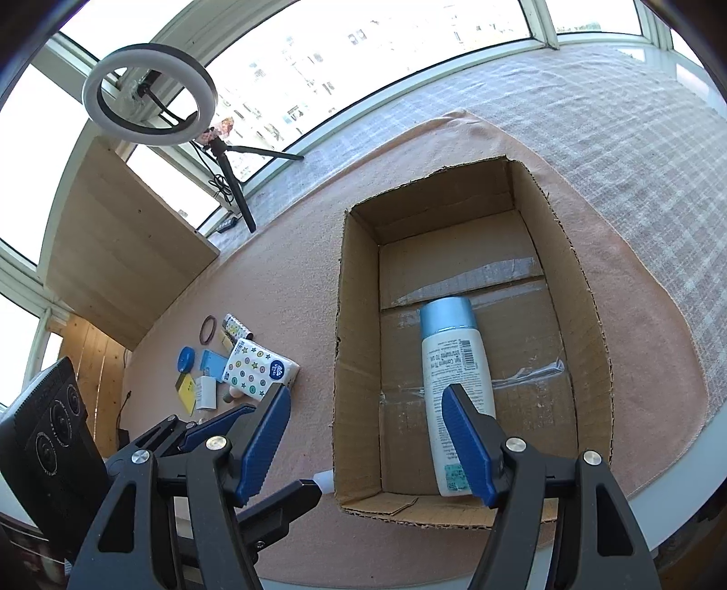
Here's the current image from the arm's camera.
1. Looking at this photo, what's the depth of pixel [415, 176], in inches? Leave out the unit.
12.8
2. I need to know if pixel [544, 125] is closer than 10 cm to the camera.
No.
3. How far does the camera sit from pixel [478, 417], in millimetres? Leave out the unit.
87
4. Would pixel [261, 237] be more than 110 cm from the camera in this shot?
No.
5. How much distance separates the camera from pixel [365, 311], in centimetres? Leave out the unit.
24.4
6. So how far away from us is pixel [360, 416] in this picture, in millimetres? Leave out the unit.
202
